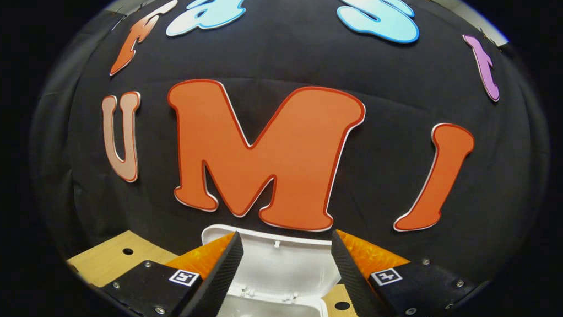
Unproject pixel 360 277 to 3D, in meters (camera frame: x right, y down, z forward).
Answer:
(0.043, 0.074, 0.068)

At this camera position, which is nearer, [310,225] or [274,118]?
[274,118]

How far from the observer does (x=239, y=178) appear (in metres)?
0.283

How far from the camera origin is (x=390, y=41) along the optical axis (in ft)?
0.626

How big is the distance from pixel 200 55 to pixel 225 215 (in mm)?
345

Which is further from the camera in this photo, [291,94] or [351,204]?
[351,204]

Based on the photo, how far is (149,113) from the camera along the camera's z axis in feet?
0.911

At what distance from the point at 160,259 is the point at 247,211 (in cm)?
52.0

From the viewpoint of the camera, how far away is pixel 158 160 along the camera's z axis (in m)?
0.309

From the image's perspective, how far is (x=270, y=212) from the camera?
297 mm

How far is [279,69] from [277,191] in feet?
0.704

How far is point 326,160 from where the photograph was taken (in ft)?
0.847

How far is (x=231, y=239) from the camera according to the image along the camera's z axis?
127 mm

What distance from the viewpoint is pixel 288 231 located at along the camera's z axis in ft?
1.028

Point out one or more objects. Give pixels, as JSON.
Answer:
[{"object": "lid", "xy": [284, 263]}]

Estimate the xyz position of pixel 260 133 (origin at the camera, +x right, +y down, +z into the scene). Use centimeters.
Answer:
(-3.0, -4.1, 25.5)

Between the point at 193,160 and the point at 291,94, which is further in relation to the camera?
the point at 193,160

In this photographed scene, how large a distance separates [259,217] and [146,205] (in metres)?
0.356
